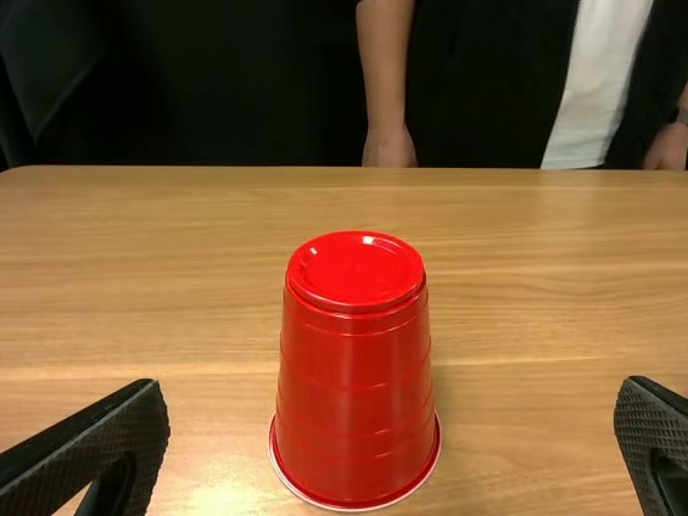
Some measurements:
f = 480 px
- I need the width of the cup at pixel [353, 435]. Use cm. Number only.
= 7.0
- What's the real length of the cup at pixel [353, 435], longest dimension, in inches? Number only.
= 5.3
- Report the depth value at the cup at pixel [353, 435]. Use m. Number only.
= 0.214
